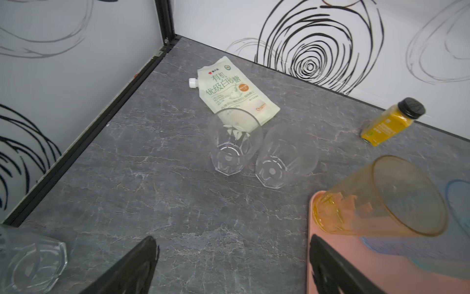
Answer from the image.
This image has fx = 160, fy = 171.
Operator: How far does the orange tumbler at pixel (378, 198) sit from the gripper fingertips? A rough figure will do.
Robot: 17 cm
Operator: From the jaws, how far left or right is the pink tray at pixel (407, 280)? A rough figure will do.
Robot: right: 29 cm
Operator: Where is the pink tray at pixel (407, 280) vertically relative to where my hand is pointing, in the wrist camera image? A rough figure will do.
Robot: down: 21 cm
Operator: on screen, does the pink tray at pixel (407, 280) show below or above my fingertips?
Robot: below
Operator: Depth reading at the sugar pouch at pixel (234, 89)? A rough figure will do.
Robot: 39 cm
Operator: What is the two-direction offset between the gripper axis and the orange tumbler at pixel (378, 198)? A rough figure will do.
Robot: right: 15 cm, down: 3 cm
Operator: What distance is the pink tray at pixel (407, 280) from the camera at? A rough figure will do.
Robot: 27 cm
